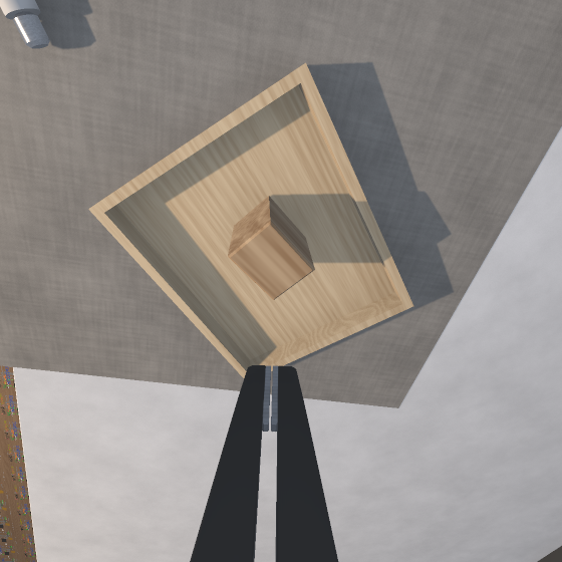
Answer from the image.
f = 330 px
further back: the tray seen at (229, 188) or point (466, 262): point (466, 262)
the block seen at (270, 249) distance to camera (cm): 19.1
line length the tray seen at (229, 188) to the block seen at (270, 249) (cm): 6.3
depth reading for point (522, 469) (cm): 43.0
